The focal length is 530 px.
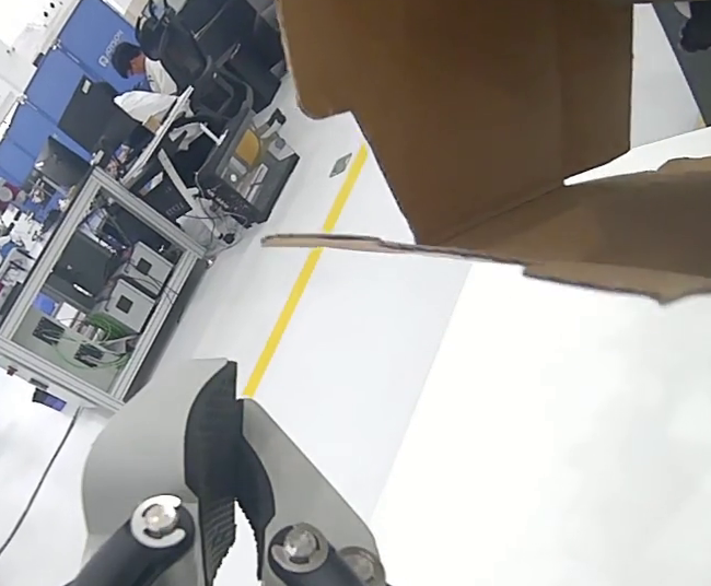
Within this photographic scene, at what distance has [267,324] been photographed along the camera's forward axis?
2421 mm

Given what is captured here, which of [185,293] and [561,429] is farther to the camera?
[185,293]

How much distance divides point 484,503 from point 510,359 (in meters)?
0.17

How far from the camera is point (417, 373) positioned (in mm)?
1665

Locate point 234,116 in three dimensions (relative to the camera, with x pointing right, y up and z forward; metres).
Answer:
(-0.752, 1.097, 3.446)

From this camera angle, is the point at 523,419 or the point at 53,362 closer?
the point at 523,419

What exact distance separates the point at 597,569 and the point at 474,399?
0.714 feet

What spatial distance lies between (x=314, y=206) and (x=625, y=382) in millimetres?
2377

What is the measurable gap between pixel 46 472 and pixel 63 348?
54.56 inches

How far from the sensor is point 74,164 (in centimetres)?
328.1

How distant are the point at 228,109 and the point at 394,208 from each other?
1716 mm

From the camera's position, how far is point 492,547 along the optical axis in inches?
19.36

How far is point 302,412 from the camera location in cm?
189.4

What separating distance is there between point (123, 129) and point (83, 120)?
0.778 feet

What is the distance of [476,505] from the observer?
1.735 ft

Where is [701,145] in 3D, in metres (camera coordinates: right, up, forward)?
(0.340, 0.142, 0.627)

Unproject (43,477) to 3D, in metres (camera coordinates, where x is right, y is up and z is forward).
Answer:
(-2.338, -1.344, 3.420)

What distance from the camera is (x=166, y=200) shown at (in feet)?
10.68

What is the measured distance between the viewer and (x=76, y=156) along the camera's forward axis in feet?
10.75

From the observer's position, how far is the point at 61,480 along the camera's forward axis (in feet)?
10.21

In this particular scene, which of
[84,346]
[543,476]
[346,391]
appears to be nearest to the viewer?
[543,476]

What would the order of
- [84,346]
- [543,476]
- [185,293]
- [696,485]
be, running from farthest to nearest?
[185,293] → [84,346] → [543,476] → [696,485]
